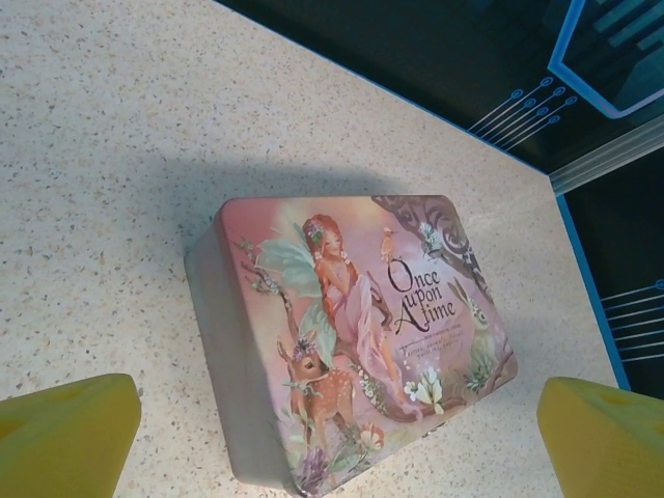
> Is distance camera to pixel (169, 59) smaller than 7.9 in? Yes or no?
no
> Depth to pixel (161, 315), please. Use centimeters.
about 28 cm
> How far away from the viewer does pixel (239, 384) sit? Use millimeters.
about 244 mm
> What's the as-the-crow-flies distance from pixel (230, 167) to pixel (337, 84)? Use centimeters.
about 22 cm
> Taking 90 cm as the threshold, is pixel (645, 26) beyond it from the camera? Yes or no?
no
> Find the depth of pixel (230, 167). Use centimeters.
about 37 cm
